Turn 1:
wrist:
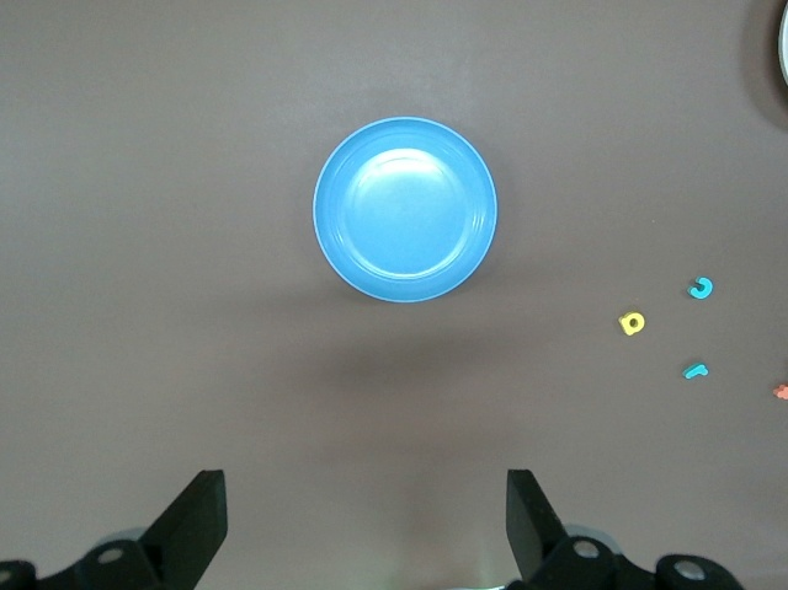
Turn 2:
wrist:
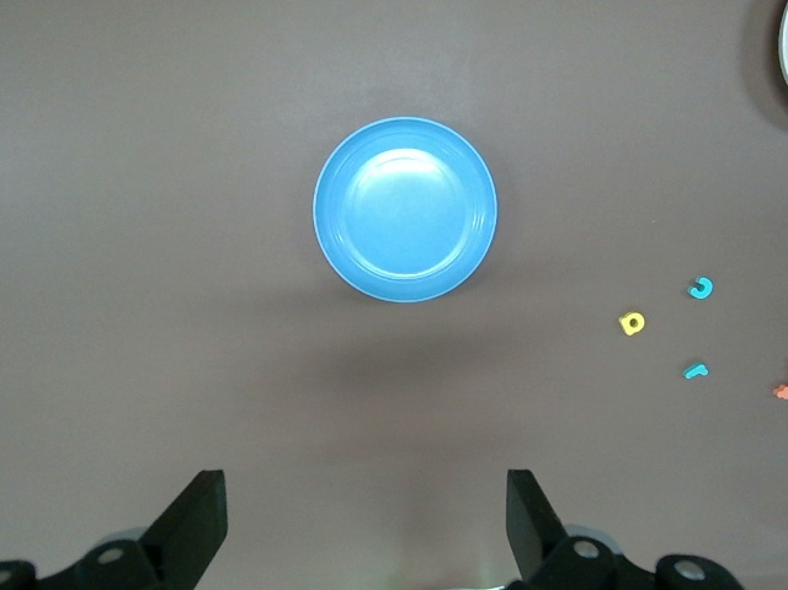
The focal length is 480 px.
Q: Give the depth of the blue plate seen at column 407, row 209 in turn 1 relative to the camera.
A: Maybe 53.1 cm.
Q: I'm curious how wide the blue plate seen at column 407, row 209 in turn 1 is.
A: Looks like 20.0 cm.
